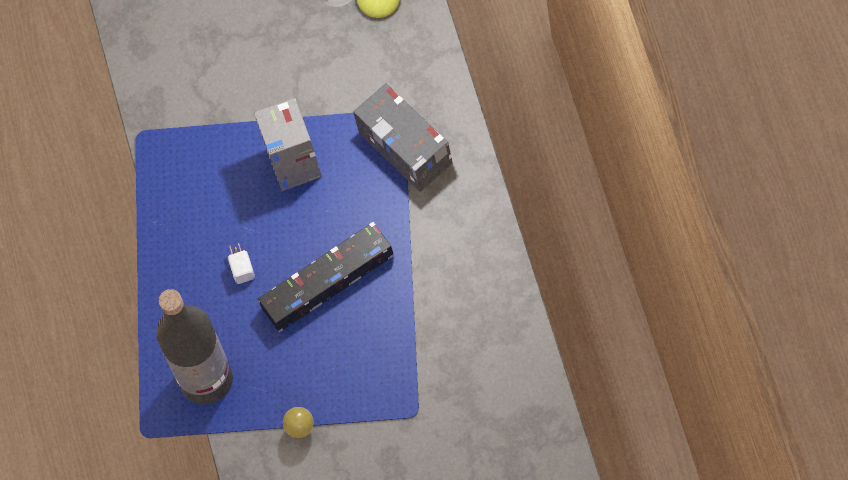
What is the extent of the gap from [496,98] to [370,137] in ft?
3.075

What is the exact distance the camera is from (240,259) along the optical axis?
4686mm

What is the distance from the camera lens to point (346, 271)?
465.5 centimetres

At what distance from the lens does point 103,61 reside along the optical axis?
5.747 metres

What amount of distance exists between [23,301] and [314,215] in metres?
1.007

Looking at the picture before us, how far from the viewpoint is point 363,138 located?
4773 millimetres

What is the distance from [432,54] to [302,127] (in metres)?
0.273

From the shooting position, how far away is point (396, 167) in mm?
4740

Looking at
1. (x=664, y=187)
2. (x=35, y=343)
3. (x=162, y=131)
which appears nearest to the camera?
(x=664, y=187)

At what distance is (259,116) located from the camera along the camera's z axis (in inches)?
183.42

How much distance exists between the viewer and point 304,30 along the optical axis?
4851 mm

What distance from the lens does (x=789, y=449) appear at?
3.988m

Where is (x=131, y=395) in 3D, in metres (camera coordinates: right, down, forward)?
(-0.482, 0.256, 5.504)

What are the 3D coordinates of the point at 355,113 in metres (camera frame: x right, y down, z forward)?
(-0.097, -0.178, 4.706)

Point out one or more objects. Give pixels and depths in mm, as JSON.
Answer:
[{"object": "ball", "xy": [298, 422], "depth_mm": 4572}, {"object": "plug", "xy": [241, 266], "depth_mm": 4681}]

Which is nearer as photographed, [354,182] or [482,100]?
[354,182]

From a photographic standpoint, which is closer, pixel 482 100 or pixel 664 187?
pixel 664 187

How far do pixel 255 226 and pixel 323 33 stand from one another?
12.43 inches
